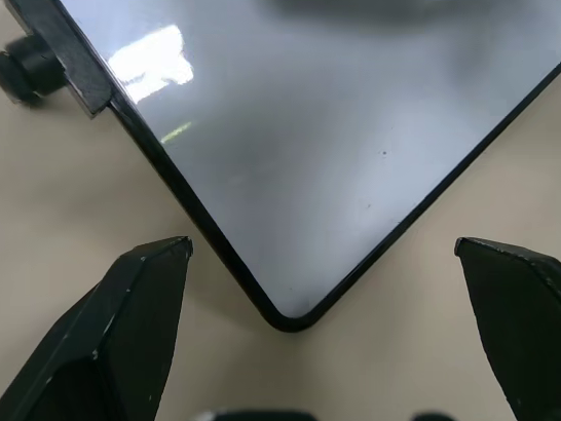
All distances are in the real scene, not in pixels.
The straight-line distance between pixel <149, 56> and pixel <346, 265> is 9 cm.
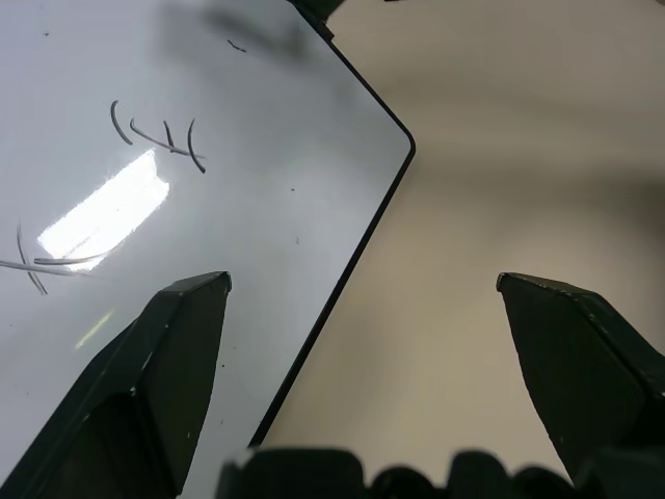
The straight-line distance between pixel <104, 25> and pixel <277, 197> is 11 cm.
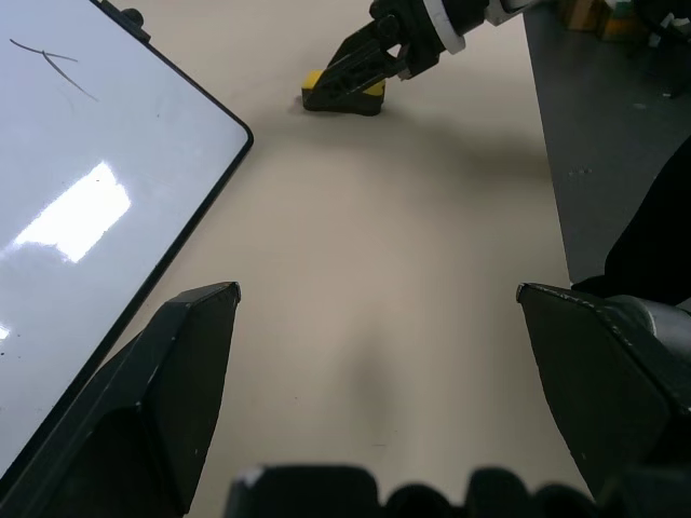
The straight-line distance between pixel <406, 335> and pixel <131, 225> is 16 cm.
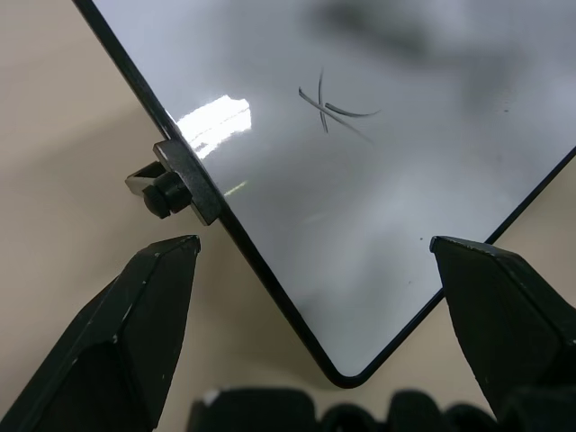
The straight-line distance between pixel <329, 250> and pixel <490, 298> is 6 cm.
